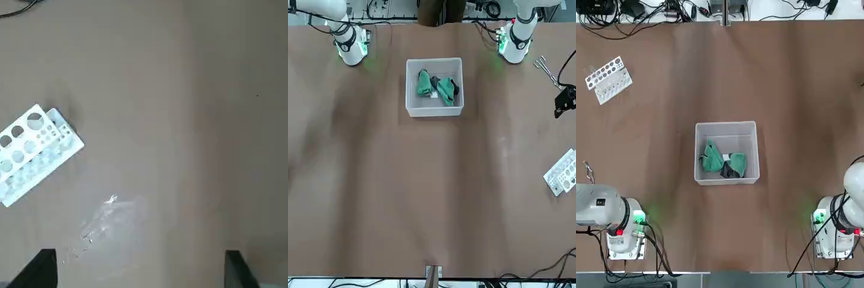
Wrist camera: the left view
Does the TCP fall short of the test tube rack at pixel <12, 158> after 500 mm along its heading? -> no
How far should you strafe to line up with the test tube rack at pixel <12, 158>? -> 25.6 cm to the left
